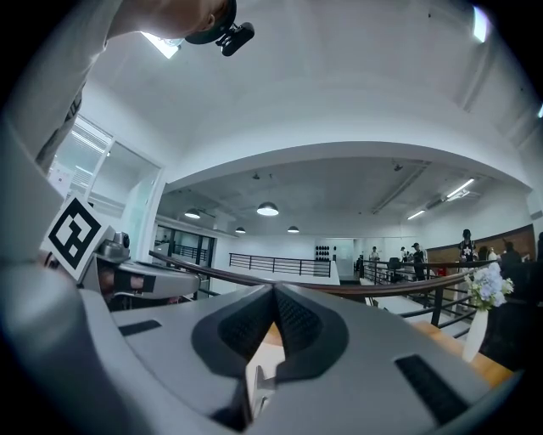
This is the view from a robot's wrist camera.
the point at (241, 139) farther than the point at (360, 292) by = 74 cm
estimated depth of the point at (269, 259) = 653 cm
estimated depth of the point at (288, 136) = 117 cm
the point at (181, 155) vs the point at (220, 161) closest = The point at (220, 161)
range the point at (241, 139) to the point at (269, 259) = 596 cm
distance from camera to the point at (293, 137) = 114 cm
